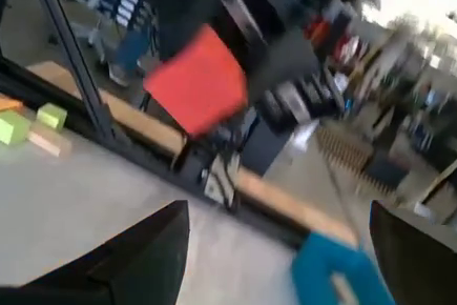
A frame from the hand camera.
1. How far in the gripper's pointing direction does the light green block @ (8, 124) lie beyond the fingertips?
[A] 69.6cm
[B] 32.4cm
B
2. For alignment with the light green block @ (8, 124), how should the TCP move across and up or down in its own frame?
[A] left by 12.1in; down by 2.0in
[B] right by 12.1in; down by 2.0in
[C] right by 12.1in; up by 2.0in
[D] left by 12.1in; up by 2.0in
A
